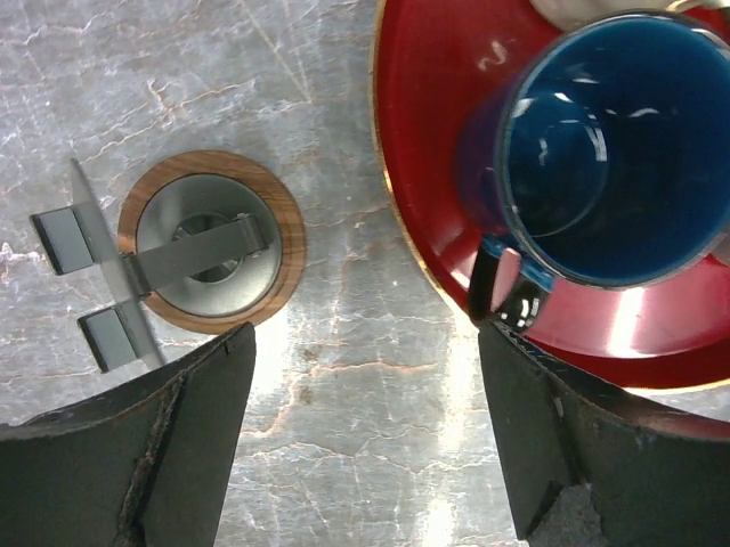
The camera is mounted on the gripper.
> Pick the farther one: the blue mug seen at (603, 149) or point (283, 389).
Point (283, 389) is more distant.
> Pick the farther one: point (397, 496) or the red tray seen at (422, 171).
Point (397, 496) is more distant.
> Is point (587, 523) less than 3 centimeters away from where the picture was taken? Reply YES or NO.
NO
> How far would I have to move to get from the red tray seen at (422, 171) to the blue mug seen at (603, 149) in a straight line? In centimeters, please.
That's roughly 8.7 centimeters.
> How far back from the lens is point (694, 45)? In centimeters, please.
It's about 14.0 centimeters away.
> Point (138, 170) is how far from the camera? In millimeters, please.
Estimated at 220 millimeters.
